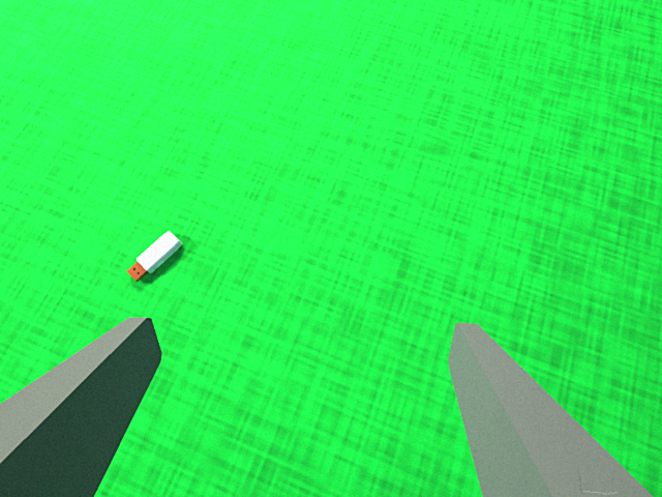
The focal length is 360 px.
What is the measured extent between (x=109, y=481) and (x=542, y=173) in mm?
427

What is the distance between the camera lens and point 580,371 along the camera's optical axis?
0.909ft

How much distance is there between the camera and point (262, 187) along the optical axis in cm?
32.6

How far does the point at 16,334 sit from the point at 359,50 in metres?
0.400

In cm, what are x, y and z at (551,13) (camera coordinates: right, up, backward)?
(23.5, 24.9, -38.4)

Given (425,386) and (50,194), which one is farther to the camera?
(50,194)

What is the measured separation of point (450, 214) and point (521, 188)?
0.071 m

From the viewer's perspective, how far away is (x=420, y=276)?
0.984ft

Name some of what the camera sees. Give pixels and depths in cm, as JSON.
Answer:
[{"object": "USB stick", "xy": [154, 256], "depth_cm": 29.9}]

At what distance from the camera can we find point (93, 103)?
0.355m

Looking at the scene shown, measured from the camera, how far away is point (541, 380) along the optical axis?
0.903 ft

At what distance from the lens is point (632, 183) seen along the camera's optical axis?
1.062 feet

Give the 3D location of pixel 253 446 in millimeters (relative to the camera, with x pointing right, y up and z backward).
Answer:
(-56, -144, -263)

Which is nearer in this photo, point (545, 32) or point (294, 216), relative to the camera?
point (294, 216)

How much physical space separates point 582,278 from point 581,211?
2.37 inches

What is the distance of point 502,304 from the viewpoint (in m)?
0.293

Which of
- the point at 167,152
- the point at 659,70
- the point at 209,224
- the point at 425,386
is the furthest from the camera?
the point at 659,70

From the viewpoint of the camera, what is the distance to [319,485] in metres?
0.256
